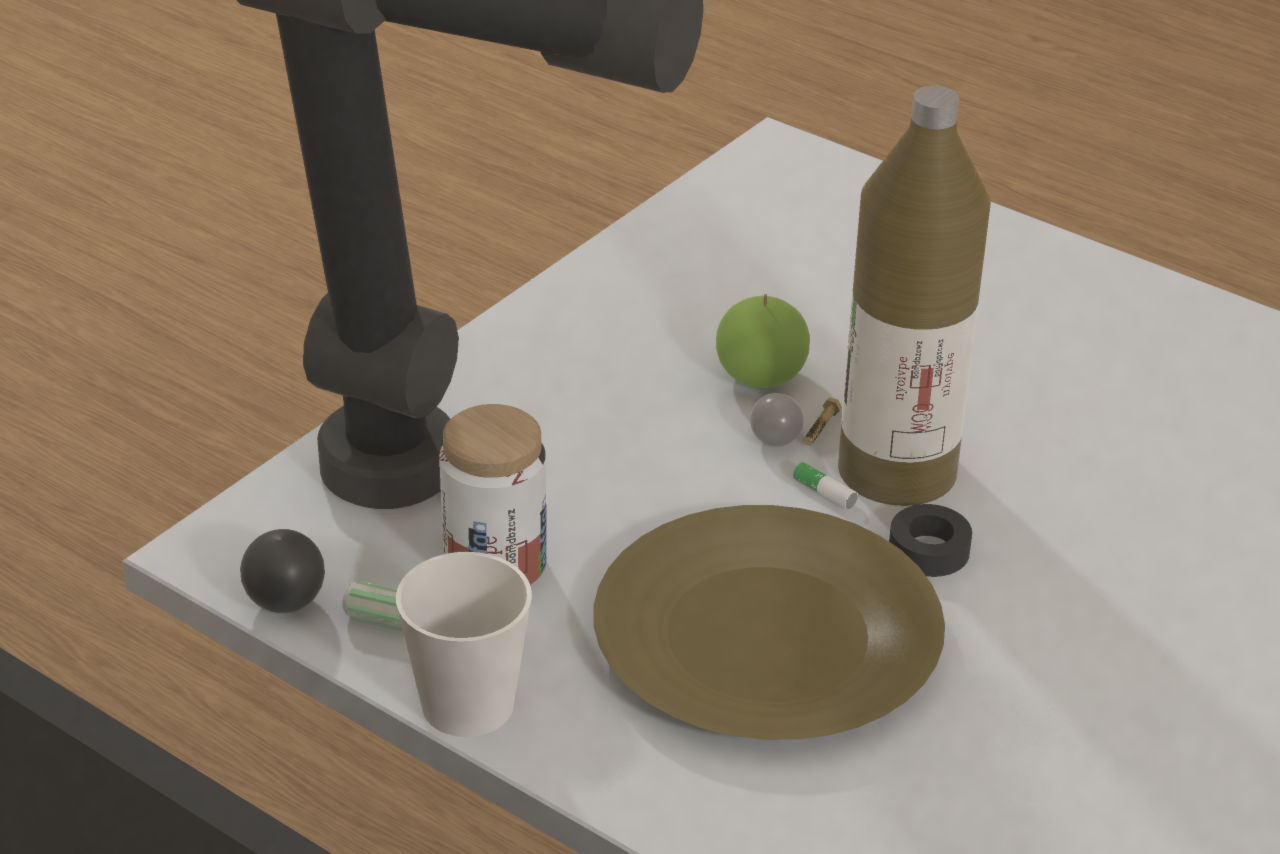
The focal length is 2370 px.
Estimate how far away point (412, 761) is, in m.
2.452
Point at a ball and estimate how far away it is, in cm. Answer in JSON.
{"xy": [282, 571], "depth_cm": 157.3}
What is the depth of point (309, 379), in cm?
167.0
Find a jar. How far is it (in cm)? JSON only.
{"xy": [495, 486], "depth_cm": 156.4}
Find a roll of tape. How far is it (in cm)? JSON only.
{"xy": [937, 527], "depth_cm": 168.0}
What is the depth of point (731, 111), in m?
3.542
